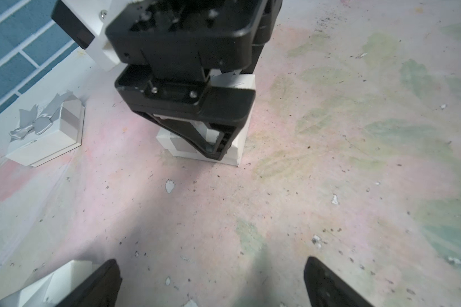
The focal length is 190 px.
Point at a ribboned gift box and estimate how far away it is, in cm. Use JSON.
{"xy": [48, 134], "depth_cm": 21.4}
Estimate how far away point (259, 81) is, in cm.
20.7
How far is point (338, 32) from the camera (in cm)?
21.0
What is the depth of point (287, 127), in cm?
17.1
